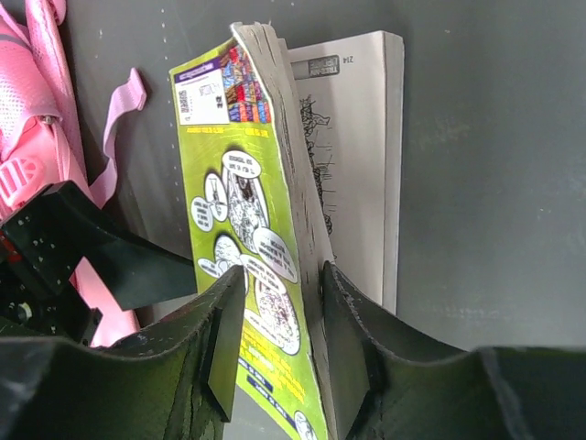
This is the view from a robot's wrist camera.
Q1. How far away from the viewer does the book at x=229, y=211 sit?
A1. 7.0 inches

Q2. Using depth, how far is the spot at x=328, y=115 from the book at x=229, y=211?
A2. 2.6 inches

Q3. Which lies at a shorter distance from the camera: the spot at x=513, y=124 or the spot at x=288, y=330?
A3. the spot at x=513, y=124

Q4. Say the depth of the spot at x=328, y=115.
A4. 6.3 inches

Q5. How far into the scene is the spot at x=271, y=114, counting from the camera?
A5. 5.4 inches

